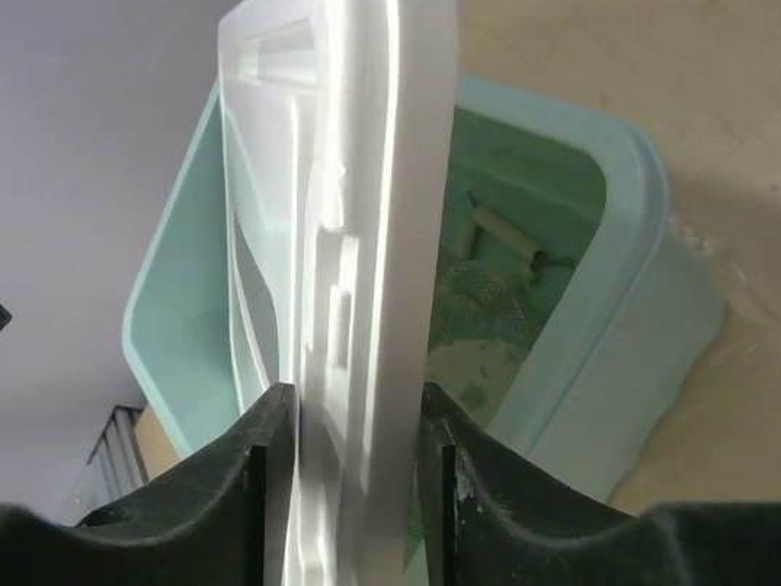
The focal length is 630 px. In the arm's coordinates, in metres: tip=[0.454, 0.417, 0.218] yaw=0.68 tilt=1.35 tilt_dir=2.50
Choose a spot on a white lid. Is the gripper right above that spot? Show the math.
White lid: at (338, 38)
Where the gripper would land: (572, 440)
Offset right in the image ~ 0.046 m (measured in the arm's xy plane; from this camera angle, the point appears left of the landing spot)
Offset up in the image ~ 0.044 m
Image right, in the arm's axes = (cos(yaw), sin(yaw)) = (cos(0.68), sin(0.68)) = (0.778, 0.629)
Image up, in the arm's axes = (-sin(yaw), cos(yaw)) = (-0.629, 0.778)
Move = offset right * image right + offset up * image up = 0.046 * (0.778, 0.629) + 0.044 * (-0.629, 0.778) = (0.008, 0.063) m
New position = tip + move = (0.454, 0.417) + (0.008, 0.063) = (0.462, 0.480) m
Distance to move = sqrt(0.008**2 + 0.063**2) = 0.064 m
Lined up (within 0.02 m)? 0.064 >= 0.02, so no
